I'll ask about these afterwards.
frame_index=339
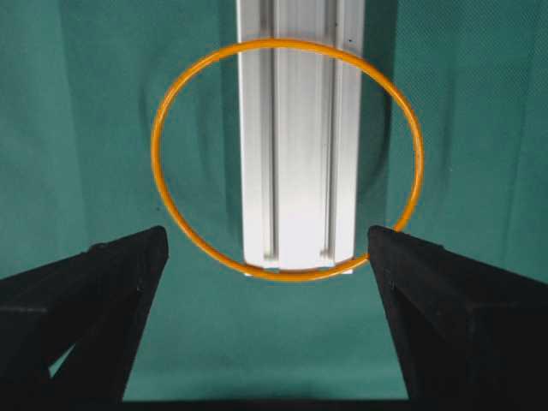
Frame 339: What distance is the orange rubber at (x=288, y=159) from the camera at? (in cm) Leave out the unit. 28.1
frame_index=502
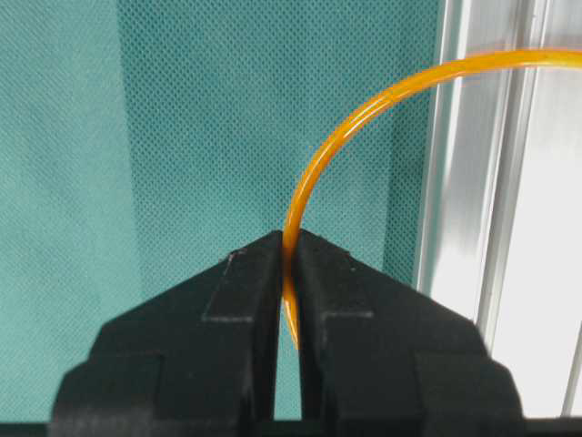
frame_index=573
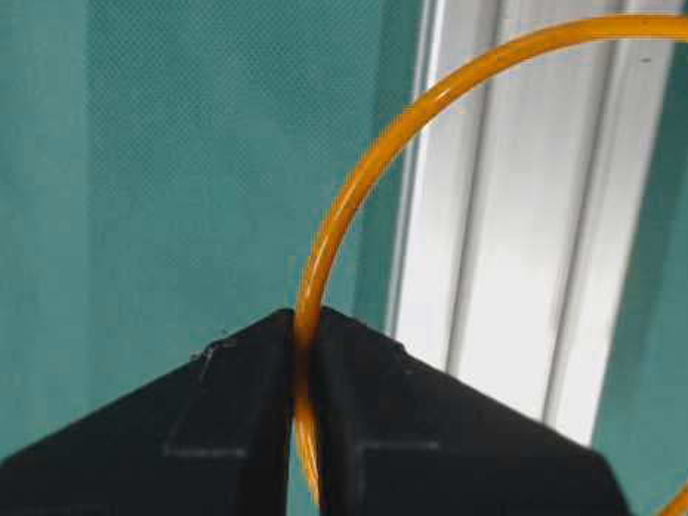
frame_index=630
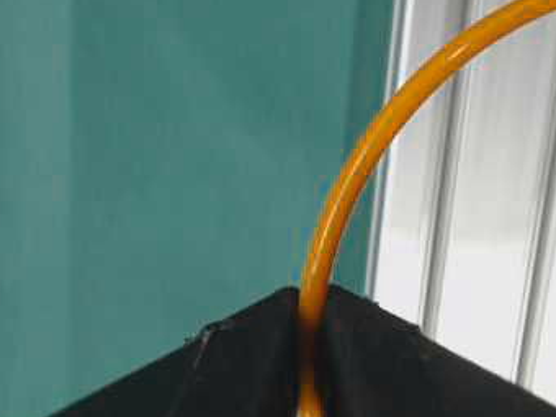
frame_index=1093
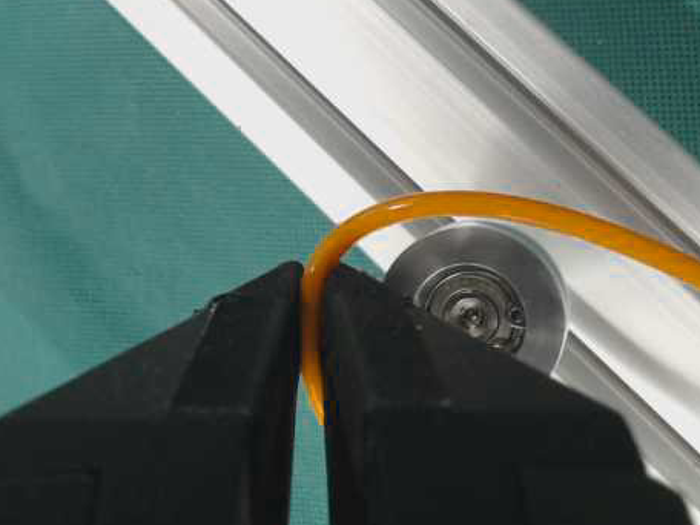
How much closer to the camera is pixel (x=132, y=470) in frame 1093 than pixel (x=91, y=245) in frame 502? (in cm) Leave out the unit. 12.2
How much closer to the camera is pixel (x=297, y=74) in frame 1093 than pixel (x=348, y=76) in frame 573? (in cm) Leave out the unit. 5.1
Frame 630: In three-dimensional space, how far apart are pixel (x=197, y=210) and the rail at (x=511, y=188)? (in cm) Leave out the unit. 9.3
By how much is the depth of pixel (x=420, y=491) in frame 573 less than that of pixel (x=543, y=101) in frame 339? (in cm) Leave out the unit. 22.2
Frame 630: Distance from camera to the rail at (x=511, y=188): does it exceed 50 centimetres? Nope.
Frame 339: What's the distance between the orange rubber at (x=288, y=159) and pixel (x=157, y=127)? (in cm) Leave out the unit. 6.7
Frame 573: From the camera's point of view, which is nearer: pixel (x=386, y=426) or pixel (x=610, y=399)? pixel (x=386, y=426)
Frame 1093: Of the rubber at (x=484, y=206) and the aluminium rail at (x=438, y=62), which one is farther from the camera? aluminium rail
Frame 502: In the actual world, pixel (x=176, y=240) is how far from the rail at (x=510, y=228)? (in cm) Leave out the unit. 10.3
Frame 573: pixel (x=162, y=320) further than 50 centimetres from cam Nope.
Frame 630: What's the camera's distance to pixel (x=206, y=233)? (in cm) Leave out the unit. 32.3
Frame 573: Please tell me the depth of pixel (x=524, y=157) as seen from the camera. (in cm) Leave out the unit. 25.3
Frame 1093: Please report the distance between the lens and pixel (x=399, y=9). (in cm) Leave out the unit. 20.8
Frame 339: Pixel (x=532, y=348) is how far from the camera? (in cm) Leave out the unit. 7.9
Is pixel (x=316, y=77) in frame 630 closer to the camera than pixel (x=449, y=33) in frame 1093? Nope.
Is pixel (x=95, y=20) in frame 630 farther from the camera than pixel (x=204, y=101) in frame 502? Yep.
